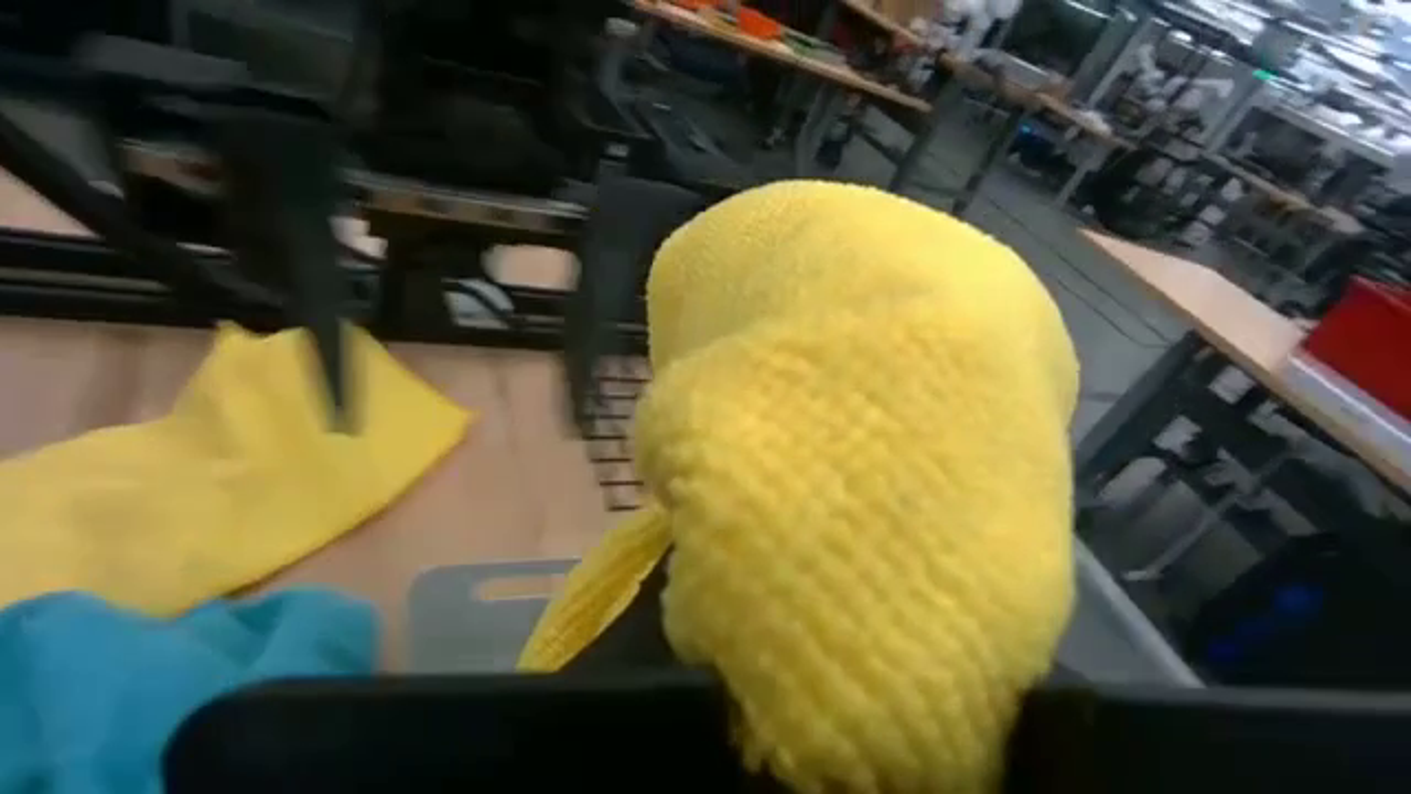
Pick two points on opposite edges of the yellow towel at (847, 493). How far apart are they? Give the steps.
Real size ~ 4.4 cm
Opposite edges: (635, 422), (1072, 569)
Apparent size = sqrt((1072 - 635)**2 + (569 - 422)**2) = 461 px
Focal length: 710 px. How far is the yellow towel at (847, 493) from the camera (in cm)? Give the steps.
Distance = focal length * real size / apparent size = 710 * 4.4 / 461 = 6.8 cm
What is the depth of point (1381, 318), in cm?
164.3
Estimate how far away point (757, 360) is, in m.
0.070
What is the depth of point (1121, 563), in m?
2.212
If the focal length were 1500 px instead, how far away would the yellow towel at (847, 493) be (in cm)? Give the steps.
Distance = focal length * real size / apparent size = 1500 * 4.4 / 461 = 14.3 cm
